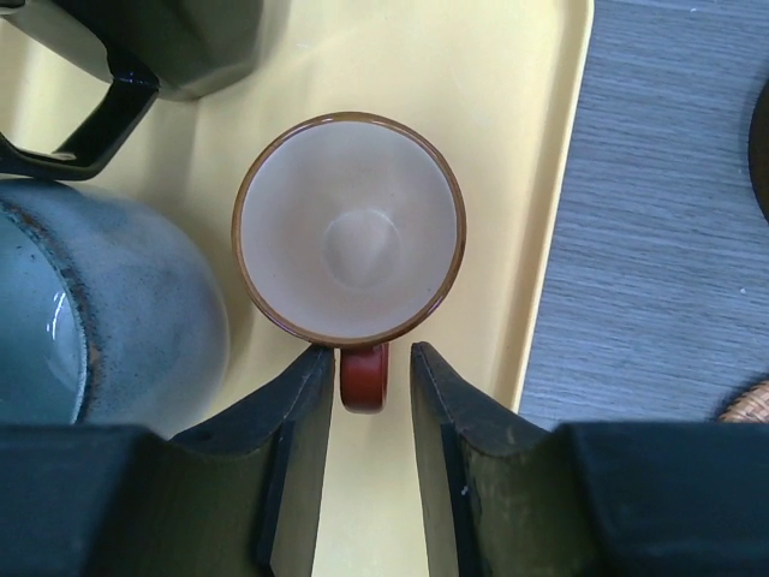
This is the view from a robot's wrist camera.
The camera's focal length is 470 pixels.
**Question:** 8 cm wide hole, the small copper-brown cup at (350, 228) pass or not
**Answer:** yep

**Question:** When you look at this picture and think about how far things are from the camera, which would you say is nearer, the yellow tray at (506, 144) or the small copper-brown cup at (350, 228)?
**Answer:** That would be the small copper-brown cup.

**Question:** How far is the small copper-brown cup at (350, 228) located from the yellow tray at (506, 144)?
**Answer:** It comes to 77 mm.

